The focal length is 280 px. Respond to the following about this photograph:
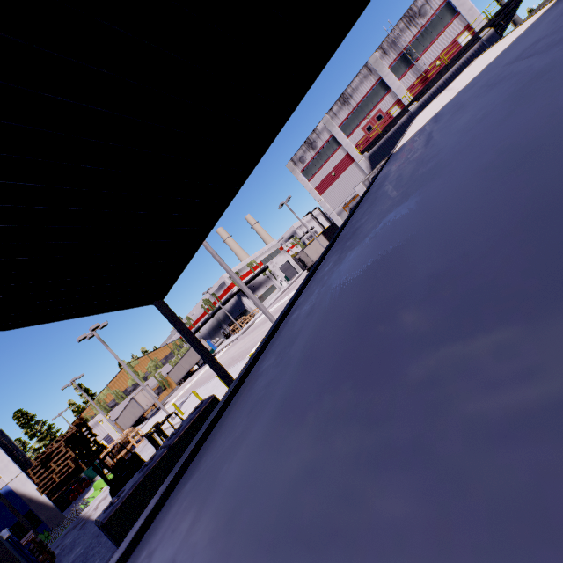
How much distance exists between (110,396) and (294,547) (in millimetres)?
63929

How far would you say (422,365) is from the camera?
436 mm

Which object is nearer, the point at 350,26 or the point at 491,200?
the point at 491,200

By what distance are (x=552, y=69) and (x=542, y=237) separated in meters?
1.31

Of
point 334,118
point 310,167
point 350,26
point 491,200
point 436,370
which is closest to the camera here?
point 436,370

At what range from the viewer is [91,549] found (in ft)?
38.3

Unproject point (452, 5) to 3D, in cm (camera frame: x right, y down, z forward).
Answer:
(1684, -2714, 2770)

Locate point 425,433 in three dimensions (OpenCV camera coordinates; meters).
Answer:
(0.18, 0.19, 0.34)

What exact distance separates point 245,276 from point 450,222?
207 ft

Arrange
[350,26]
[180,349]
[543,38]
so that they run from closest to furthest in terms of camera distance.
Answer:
1. [543,38]
2. [350,26]
3. [180,349]

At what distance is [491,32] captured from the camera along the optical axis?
27.1 meters

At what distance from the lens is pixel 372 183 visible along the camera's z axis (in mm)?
3531

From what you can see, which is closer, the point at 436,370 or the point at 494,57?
the point at 436,370

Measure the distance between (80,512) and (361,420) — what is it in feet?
93.3

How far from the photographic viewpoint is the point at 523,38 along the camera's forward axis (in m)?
3.07

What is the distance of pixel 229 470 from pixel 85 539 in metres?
19.9

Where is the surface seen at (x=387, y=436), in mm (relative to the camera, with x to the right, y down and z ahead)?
(144, 211, 383)

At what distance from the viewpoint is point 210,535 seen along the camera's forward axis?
52 cm

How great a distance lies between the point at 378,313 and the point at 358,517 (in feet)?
1.42

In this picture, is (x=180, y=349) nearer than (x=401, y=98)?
No

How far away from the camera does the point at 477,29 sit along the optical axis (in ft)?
90.0

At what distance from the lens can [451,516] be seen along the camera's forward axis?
0.85 ft

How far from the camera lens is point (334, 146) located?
38.6m
